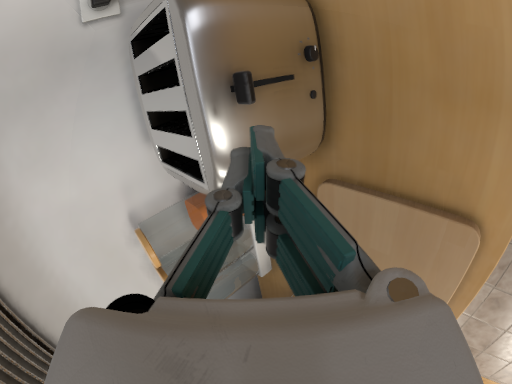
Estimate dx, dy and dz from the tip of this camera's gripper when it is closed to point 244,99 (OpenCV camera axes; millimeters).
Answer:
(-9, -79, 89)

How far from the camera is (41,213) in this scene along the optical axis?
349 millimetres

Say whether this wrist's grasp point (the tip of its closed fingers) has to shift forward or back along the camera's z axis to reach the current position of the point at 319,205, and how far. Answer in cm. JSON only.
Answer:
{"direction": "back", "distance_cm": 6.2}

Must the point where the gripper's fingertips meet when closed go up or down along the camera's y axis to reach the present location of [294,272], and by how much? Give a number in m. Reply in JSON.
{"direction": "down", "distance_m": 0.040}

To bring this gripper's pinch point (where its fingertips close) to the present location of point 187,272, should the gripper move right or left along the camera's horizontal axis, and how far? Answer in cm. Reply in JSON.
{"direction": "left", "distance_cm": 1.8}

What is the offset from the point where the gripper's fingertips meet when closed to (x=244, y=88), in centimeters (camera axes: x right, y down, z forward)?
(-0.9, -8.8, 8.2)

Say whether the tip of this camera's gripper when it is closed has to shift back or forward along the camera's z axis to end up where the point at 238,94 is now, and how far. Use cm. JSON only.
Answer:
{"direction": "forward", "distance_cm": 9.2}

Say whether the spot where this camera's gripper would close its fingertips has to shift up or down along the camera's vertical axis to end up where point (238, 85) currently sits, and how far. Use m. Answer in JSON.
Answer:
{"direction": "up", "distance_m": 0.093}

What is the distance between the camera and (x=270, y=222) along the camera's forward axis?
10.0 cm

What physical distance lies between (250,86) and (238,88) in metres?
0.014

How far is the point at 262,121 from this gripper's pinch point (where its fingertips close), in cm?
15.8

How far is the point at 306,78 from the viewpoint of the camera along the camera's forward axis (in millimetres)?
298

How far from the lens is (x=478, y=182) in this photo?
0.707 ft

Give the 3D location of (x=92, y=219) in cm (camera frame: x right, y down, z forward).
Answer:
(-35.9, 6.0, 43.7)

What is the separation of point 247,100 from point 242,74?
0.026m

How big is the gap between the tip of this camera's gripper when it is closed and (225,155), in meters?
0.135

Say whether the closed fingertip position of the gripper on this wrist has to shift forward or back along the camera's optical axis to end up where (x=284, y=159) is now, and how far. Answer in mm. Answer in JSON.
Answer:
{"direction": "back", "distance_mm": 40}

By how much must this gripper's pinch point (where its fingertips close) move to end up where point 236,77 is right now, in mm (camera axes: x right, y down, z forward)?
(-17, -101, 82)

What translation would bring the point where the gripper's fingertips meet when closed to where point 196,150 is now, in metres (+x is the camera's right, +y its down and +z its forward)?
(-0.068, -0.038, 0.140)
